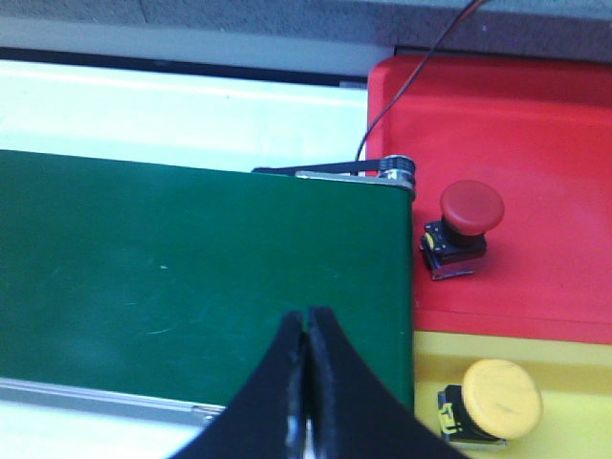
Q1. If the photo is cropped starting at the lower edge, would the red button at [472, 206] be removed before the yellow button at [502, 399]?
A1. No.

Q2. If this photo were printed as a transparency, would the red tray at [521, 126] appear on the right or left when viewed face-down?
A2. Left.

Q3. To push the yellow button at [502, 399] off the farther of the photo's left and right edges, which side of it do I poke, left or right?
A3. Right.

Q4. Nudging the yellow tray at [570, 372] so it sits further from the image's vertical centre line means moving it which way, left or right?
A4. Right.

